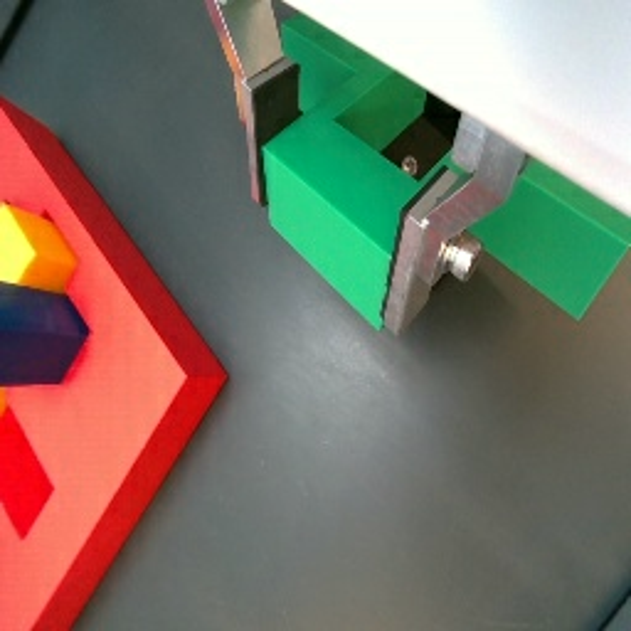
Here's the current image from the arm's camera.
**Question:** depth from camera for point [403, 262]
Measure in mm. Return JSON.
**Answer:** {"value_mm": 116}

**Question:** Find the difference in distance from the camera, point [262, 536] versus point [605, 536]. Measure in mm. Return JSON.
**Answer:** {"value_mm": 49}

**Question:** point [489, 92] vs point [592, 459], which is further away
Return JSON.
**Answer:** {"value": "point [592, 459]"}

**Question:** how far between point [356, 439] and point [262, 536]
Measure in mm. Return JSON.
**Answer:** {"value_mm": 78}

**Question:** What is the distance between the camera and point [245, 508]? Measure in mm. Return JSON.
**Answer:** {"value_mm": 254}

